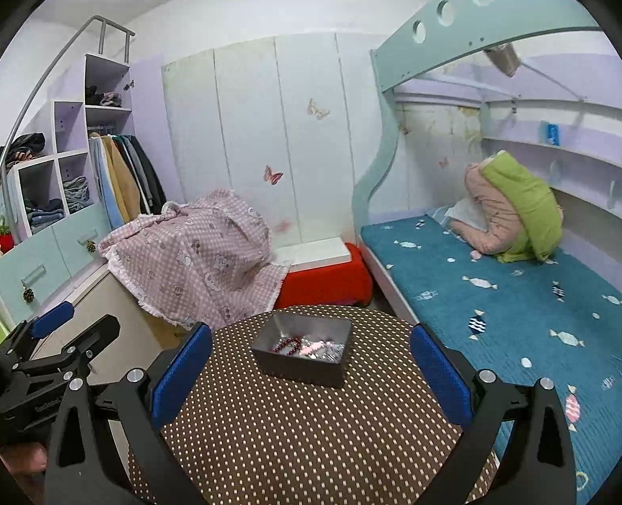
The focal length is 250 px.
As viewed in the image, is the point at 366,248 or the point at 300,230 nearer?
the point at 366,248

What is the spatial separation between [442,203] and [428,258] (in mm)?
742

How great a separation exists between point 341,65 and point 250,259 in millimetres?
1329

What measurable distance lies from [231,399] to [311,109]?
152.2cm

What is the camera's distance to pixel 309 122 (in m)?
1.378

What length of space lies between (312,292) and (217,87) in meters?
1.432

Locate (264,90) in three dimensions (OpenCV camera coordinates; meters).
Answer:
(-0.286, -1.005, 1.265)

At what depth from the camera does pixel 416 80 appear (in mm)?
1233

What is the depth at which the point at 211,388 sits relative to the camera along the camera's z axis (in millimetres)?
353

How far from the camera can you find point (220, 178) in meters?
1.463

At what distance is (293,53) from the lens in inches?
46.14

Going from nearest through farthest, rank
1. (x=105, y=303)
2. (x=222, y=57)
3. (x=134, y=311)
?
(x=105, y=303), (x=134, y=311), (x=222, y=57)

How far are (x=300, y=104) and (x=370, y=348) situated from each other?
143.6cm

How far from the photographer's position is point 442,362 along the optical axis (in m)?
0.076

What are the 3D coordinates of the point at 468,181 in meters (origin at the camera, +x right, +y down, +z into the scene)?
(0.932, -0.423, 1.197)

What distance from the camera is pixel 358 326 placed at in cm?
45.2

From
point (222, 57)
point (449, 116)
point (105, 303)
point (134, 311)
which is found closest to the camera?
point (105, 303)

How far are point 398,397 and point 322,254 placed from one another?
1.201 meters

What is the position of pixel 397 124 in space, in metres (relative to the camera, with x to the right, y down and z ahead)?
(0.569, -0.845, 1.389)

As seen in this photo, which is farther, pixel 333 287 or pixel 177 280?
pixel 333 287

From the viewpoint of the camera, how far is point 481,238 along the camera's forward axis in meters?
1.086

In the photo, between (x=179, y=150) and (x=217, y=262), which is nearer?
(x=217, y=262)

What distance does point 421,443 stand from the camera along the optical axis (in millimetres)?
218
